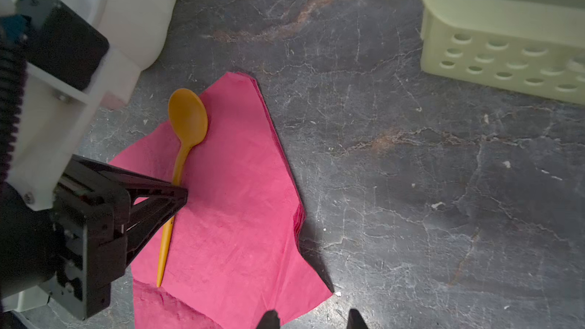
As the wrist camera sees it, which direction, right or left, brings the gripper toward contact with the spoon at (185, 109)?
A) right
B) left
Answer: B)
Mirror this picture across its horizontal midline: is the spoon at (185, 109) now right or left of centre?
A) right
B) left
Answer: B)
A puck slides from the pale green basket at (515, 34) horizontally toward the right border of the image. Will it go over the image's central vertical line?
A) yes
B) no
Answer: B)
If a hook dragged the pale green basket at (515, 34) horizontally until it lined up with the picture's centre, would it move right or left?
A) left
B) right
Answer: A)
